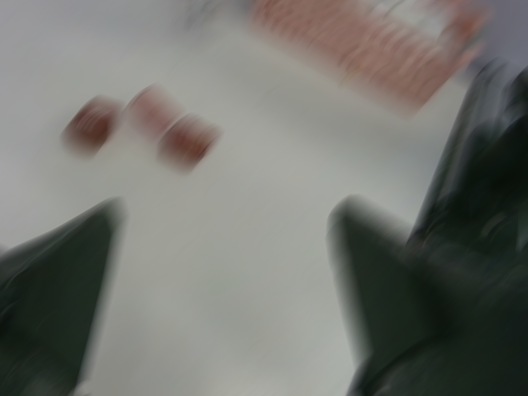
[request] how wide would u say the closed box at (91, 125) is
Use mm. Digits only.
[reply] 33
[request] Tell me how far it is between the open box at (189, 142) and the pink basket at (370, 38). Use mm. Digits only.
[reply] 286
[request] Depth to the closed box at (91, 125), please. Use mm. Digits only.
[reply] 318
